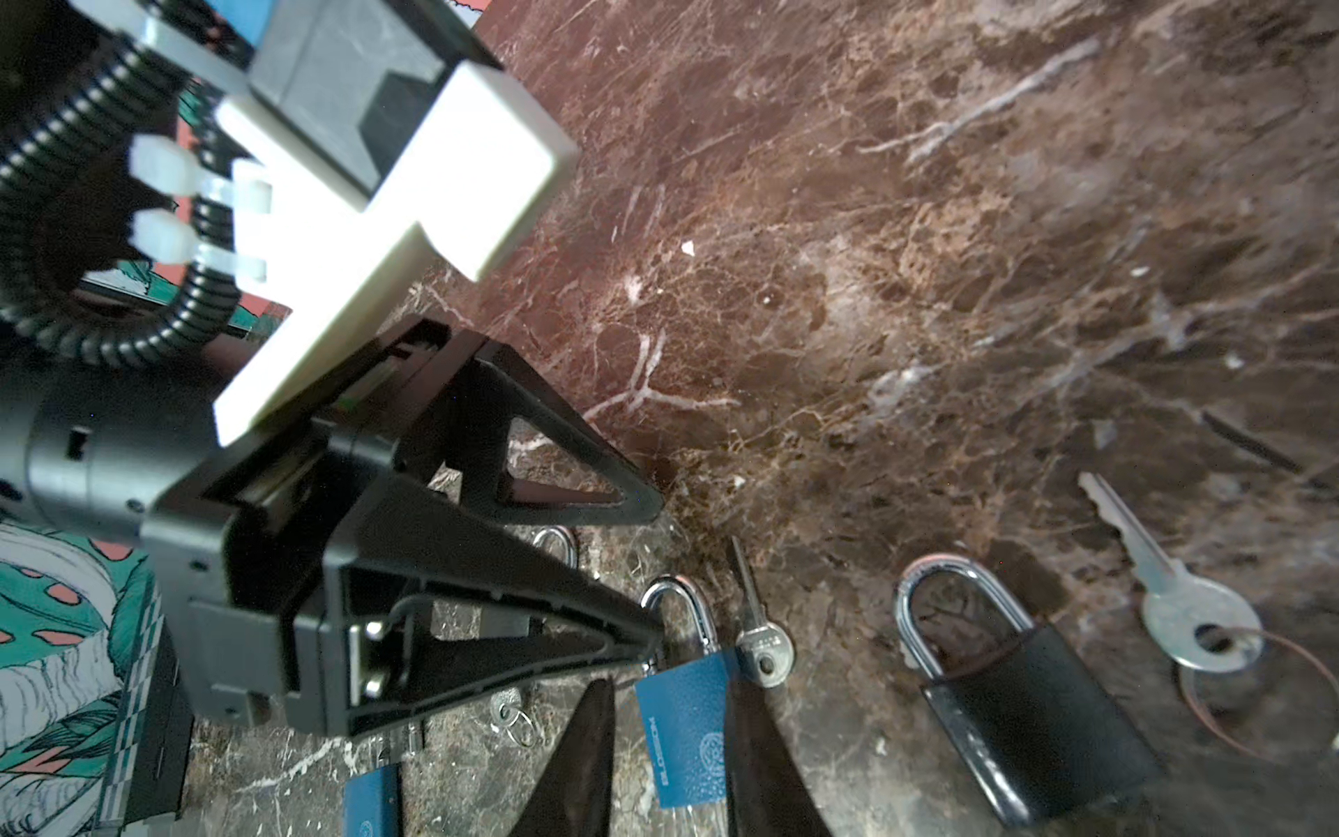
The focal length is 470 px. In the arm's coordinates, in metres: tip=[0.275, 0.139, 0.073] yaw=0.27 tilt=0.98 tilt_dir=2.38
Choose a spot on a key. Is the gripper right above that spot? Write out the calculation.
Key: pixel (764, 643)
Going straight down, the gripper lands at: (781, 669)
Gap right in the picture ~ -0.004 m
Gap up in the picture ~ 0.006 m
Picture right, in the arm's axes = (cos(yaw), sin(yaw)) = (cos(0.27), sin(0.27)) = (0.964, 0.267)
Picture up, in the arm's axes = (-sin(yaw), cos(yaw)) = (-0.267, 0.964)
Move = gap right * picture right + gap up * picture up = -0.004 * (0.964, 0.267) + 0.006 * (-0.267, 0.964) = (-0.005, 0.005) m
Target = tip + move = (0.275, 0.139) + (-0.005, 0.005) = (0.270, 0.144) m
Distance to move = sqrt((-0.005)**2 + 0.005**2) = 0.007 m
Lined up (within 0.02 m)? 0.007 < 0.02, so yes
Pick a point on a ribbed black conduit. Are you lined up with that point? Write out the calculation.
Ribbed black conduit: pixel (123, 85)
Going straight down, the gripper lands at: (781, 669)
Gap right in the picture ~ -0.047 m
Gap up in the picture ~ 0.100 m
Picture right, in the arm's axes = (cos(yaw), sin(yaw)) = (cos(0.27), sin(0.27)) = (0.964, 0.267)
Picture up, in the arm's axes = (-sin(yaw), cos(yaw)) = (-0.267, 0.964)
Move = gap right * picture right + gap up * picture up = -0.047 * (0.964, 0.267) + 0.100 * (-0.267, 0.964) = (-0.072, 0.084) m
Target = tip + move = (0.275, 0.139) + (-0.072, 0.084) = (0.203, 0.223) m
Distance to move = sqrt((-0.072)**2 + 0.084**2) = 0.111 m
Lined up (within 0.02 m)? 0.111 >= 0.02, so no
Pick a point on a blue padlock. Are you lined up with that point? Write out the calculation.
Blue padlock: pixel (681, 695)
Going straight down, the gripper lands at: (781, 669)
Gap right in the picture ~ -0.028 m
Gap up in the picture ~ -0.008 m
Picture right, in the arm's axes = (cos(yaw), sin(yaw)) = (cos(0.27), sin(0.27)) = (0.964, 0.267)
Picture up, in the arm's axes = (-sin(yaw), cos(yaw)) = (-0.267, 0.964)
Move = gap right * picture right + gap up * picture up = -0.028 * (0.964, 0.267) + (-0.008) * (-0.267, 0.964) = (-0.025, -0.015) m
Target = tip + move = (0.275, 0.139) + (-0.025, -0.015) = (0.250, 0.124) m
Distance to move = sqrt((-0.025)**2 + (-0.015)**2) = 0.029 m
Lined up (within 0.02 m)? 0.029 >= 0.02, so no
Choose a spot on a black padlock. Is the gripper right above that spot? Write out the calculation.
Black padlock: pixel (1053, 748)
Going straight down, the gripper lands at: (781, 669)
Gap right in the picture ~ 0.062 m
Gap up in the picture ~ -0.009 m
Picture right, in the arm's axes = (cos(yaw), sin(yaw)) = (cos(0.27), sin(0.27)) = (0.964, 0.267)
Picture up, in the arm's axes = (-sin(yaw), cos(yaw)) = (-0.267, 0.964)
Move = gap right * picture right + gap up * picture up = 0.062 * (0.964, 0.267) + (-0.009) * (-0.267, 0.964) = (0.062, 0.008) m
Target = tip + move = (0.275, 0.139) + (0.062, 0.008) = (0.337, 0.147) m
Distance to move = sqrt(0.062**2 + 0.008**2) = 0.063 m
Lined up (within 0.02 m)? 0.063 >= 0.02, so no
